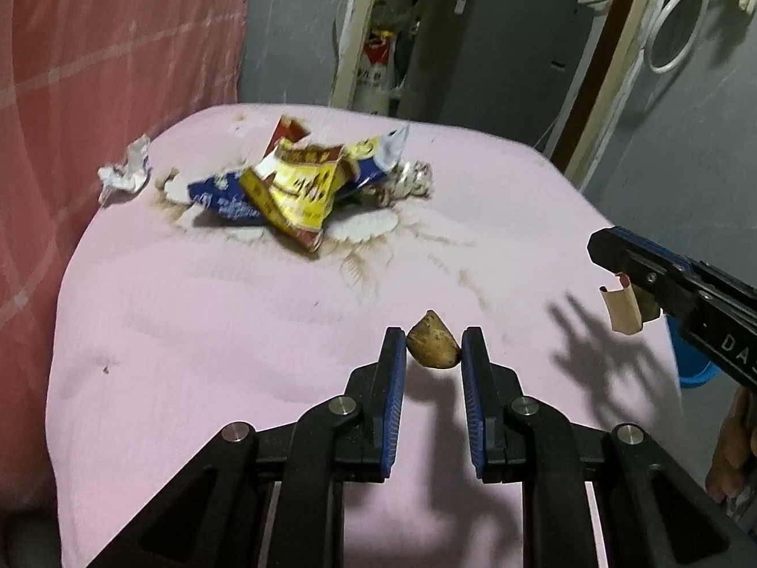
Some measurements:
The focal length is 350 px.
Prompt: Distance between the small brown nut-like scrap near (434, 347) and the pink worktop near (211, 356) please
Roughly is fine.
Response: About 4 inches

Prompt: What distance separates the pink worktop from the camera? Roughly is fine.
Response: About 5 inches

